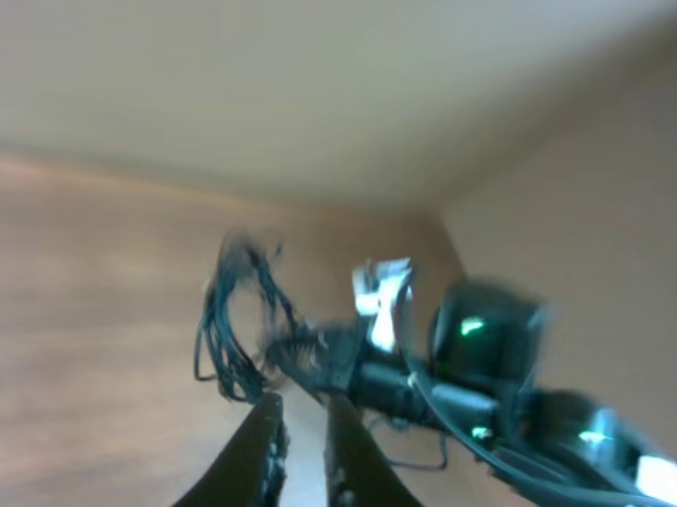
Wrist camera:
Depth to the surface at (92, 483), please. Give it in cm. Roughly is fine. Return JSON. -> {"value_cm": 44}
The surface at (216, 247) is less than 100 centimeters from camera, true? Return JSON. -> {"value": true}
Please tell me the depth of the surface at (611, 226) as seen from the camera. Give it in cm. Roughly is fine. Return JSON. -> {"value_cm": 90}
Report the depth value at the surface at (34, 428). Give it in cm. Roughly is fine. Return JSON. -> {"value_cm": 43}
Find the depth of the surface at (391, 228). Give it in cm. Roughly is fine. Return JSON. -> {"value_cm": 99}
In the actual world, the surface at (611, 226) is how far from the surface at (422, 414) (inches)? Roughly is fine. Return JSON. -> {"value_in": 29}
